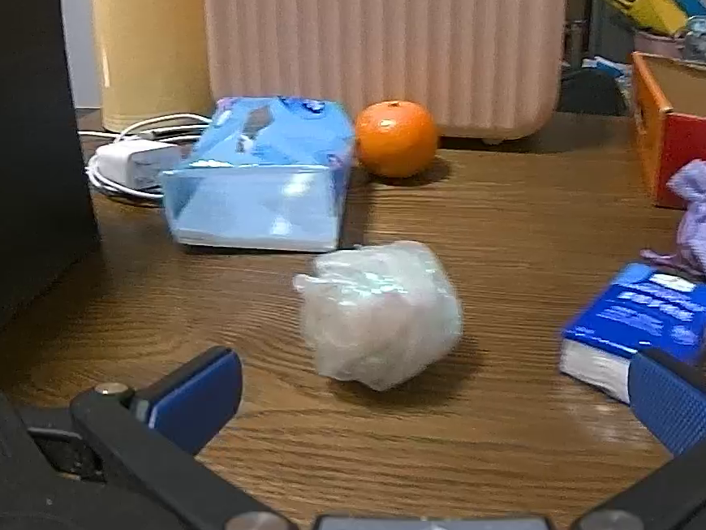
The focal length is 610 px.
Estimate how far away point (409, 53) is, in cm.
48.0
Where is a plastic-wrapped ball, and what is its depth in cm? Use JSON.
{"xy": [380, 315], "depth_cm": 22.2}
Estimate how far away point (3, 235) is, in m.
0.264
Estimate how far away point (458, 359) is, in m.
0.271
